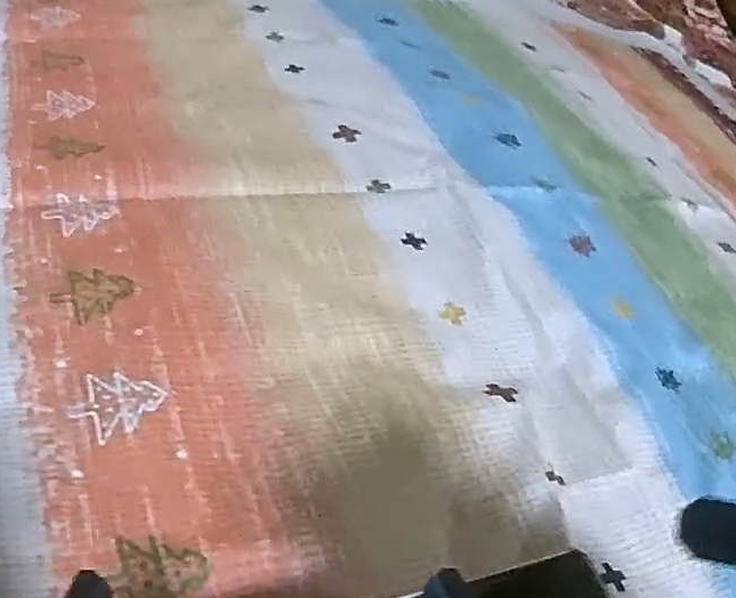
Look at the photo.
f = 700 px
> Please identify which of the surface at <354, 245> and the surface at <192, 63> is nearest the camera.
the surface at <354, 245>
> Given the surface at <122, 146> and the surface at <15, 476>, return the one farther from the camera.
the surface at <122, 146>
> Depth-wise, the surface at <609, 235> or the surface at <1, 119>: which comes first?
the surface at <1, 119>
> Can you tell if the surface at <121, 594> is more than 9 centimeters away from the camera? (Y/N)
Y
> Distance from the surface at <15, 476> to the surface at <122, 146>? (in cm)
roughly 24.9 centimeters
